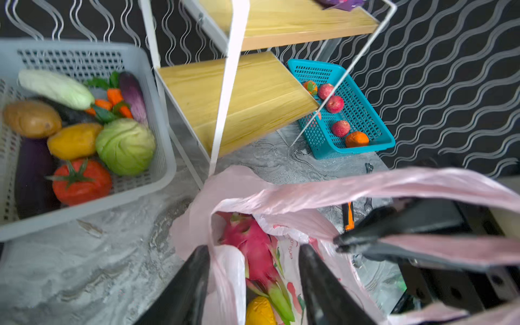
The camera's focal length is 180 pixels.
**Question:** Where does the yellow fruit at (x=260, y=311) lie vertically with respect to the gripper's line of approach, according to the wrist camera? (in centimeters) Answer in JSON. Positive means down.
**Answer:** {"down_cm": 25.7}

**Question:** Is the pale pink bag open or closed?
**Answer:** The pale pink bag is open.

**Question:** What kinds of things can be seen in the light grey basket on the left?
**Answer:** It holds vegetables, including a red tomato, a round green cabbage-like one, a dark purple eggplant and a yellow pepper-like one.

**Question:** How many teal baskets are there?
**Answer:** There is one teal basket.

